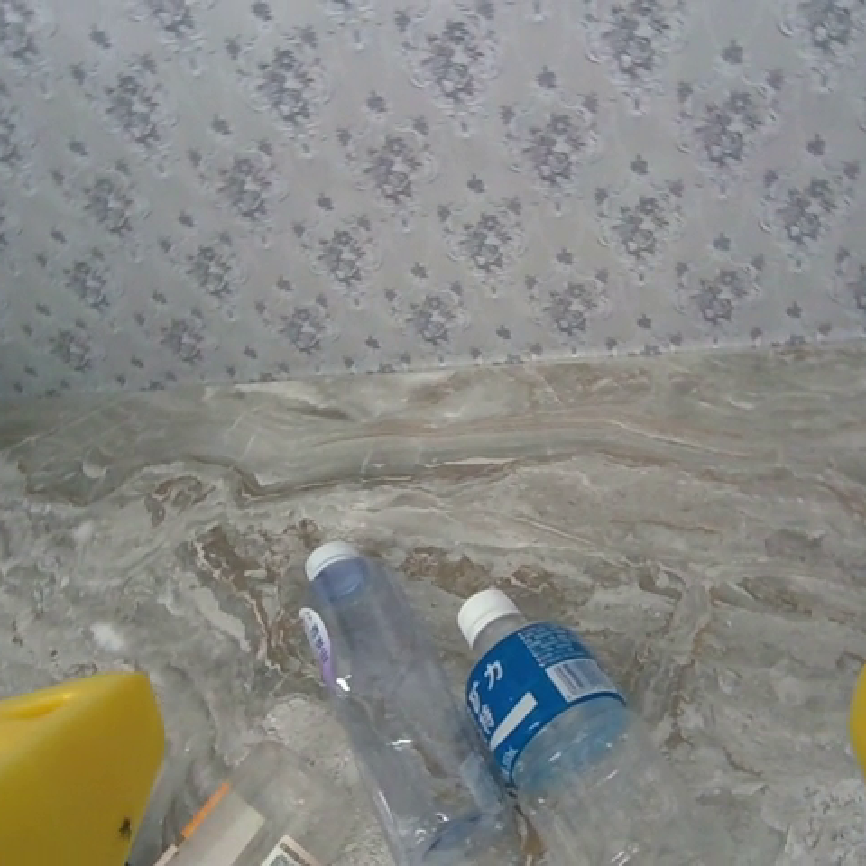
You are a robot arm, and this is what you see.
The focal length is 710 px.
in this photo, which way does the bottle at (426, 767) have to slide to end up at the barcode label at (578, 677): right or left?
right
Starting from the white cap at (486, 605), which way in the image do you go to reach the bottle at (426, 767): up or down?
down
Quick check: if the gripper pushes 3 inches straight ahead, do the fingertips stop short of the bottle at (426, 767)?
yep
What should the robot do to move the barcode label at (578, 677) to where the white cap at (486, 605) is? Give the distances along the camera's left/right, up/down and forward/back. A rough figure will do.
left by 2 inches / up by 1 inch / forward by 2 inches
